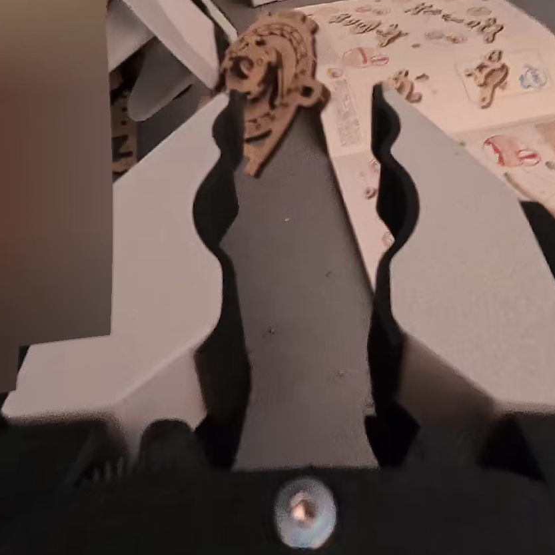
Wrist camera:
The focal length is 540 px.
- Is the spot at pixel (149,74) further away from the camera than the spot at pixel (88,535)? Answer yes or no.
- yes
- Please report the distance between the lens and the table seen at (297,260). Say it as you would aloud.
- two hundred thirty-nine millimetres
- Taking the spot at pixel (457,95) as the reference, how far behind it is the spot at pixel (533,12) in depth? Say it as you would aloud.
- forty-eight millimetres
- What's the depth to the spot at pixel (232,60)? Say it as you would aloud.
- one hundred sixty-three millimetres
